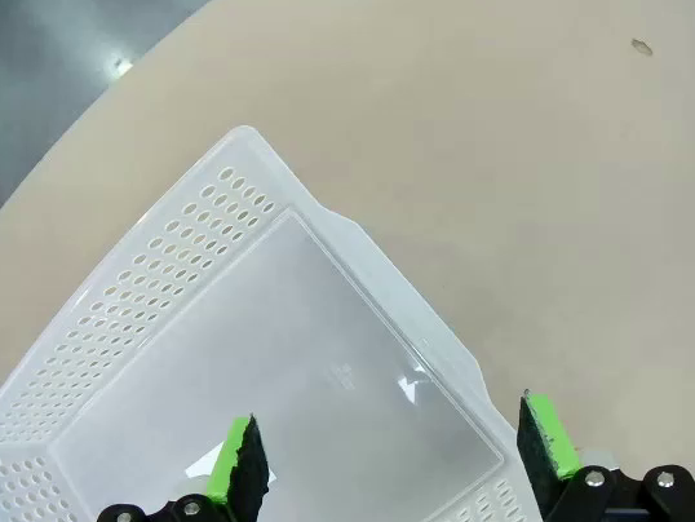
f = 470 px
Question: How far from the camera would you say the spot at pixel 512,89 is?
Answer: 249 millimeters

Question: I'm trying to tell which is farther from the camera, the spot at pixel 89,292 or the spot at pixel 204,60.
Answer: the spot at pixel 204,60

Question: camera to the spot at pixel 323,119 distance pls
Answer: 269 millimeters

